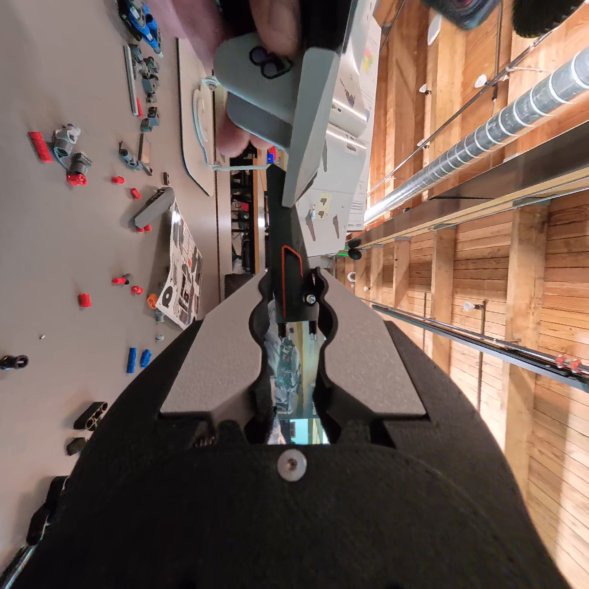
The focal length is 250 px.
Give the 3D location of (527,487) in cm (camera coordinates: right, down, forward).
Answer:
(243.3, 201.3, 258.0)

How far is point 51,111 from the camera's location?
156 millimetres

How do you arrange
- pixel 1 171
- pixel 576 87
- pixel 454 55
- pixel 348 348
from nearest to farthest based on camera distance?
1. pixel 348 348
2. pixel 1 171
3. pixel 576 87
4. pixel 454 55

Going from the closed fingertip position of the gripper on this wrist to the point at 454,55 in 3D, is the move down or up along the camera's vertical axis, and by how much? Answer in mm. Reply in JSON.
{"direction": "up", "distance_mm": 3227}

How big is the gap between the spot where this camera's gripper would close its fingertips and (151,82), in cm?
28.3

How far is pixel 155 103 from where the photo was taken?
0.953ft

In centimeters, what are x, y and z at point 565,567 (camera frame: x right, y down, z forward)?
(246.1, 248.1, 224.7)

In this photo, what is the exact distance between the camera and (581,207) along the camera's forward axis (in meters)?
2.091

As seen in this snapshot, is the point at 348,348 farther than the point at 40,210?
No

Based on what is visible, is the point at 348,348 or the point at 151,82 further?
the point at 151,82

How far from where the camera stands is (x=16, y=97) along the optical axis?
0.444 feet

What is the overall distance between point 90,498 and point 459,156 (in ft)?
10.464

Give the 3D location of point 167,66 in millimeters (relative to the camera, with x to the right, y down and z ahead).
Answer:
(-165, -298, 322)

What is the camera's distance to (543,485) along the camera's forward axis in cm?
242.7

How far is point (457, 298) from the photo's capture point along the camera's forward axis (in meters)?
3.564

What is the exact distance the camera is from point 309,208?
0.486m

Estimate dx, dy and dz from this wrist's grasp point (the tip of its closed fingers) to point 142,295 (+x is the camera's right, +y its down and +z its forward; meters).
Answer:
(-0.159, 0.016, 0.106)

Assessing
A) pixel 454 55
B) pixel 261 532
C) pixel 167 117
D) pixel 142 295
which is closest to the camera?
pixel 261 532

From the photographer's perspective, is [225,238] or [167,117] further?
[225,238]

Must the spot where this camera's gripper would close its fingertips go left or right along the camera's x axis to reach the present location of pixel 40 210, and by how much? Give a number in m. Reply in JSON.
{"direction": "left", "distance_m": 0.153}

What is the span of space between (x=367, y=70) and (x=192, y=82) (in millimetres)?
386

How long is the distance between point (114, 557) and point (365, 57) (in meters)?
0.755

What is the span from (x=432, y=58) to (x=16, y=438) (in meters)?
5.315

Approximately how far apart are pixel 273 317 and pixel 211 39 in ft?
1.819

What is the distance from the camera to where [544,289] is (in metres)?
2.389

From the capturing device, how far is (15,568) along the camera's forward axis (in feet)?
0.424

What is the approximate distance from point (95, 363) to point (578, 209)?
331.2 centimetres
